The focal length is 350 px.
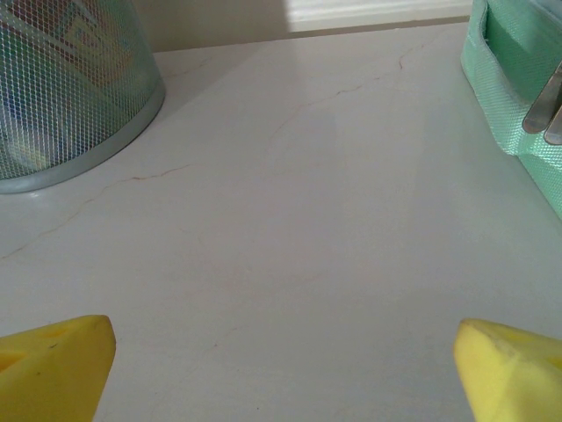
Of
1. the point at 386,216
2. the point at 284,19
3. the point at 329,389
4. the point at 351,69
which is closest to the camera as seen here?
the point at 329,389

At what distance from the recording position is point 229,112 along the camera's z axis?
320 millimetres

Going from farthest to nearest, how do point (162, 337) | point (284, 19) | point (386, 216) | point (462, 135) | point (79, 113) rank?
1. point (284, 19)
2. point (79, 113)
3. point (462, 135)
4. point (386, 216)
5. point (162, 337)

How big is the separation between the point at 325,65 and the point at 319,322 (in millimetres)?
265

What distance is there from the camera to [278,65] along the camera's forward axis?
363 millimetres

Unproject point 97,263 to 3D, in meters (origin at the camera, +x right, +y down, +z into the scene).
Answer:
(-0.121, 0.035, 0.228)

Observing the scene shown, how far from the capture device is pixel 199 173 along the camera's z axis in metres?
0.269

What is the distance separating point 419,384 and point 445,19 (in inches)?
14.80

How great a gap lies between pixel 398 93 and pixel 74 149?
10.81 inches

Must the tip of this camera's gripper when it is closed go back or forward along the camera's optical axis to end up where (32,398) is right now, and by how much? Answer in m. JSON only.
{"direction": "back", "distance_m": 0.028}

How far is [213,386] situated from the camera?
0.535 ft

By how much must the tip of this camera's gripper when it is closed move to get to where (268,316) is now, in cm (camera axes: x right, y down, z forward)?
(-0.7, 2.2, 8.7)

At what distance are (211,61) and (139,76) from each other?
11.3cm

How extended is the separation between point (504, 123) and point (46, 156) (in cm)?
32.4

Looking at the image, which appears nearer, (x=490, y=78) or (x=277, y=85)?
(x=490, y=78)

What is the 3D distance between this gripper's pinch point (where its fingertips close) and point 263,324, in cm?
8.9

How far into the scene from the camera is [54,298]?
0.215 m

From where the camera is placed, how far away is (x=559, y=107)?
159 mm

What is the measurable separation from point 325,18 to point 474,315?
0.364m

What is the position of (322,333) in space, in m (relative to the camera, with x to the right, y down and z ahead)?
(0.021, 0.060, 0.170)

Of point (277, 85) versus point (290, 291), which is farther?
point (277, 85)

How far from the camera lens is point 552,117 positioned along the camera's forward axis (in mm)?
161

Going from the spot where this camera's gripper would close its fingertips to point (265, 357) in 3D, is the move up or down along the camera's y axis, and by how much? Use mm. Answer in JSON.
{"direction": "down", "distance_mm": 38}

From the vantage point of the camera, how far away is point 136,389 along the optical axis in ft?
0.554

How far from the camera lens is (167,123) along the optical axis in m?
0.327

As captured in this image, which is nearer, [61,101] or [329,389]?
[329,389]

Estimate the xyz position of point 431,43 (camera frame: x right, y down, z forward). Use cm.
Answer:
(14.8, -16.3, 33.2)
